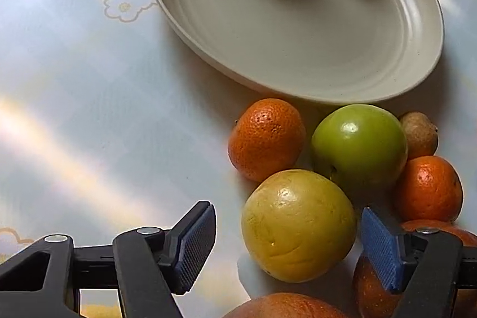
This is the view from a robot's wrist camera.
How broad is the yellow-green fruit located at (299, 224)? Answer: 1.7 in
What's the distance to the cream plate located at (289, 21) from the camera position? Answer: 10.1 in
